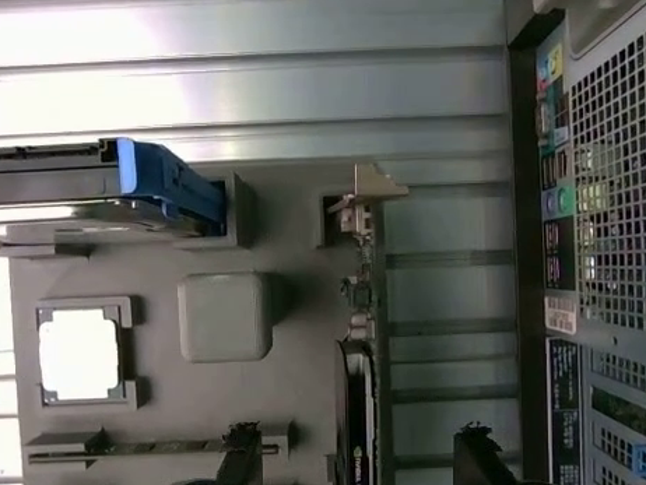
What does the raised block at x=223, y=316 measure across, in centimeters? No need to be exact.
About 3 centimeters, judging by the image.
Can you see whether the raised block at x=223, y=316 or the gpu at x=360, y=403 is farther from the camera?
It would be the gpu.
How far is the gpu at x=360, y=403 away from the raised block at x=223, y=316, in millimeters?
Approximately 91 millimeters.
